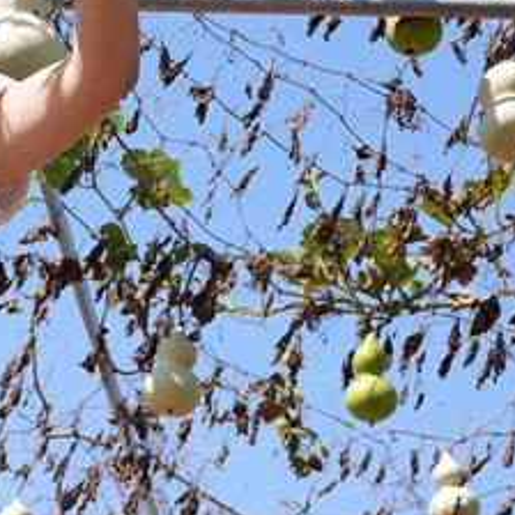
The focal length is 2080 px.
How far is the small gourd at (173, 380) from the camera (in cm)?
534.4
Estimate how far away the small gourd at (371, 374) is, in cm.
528.9
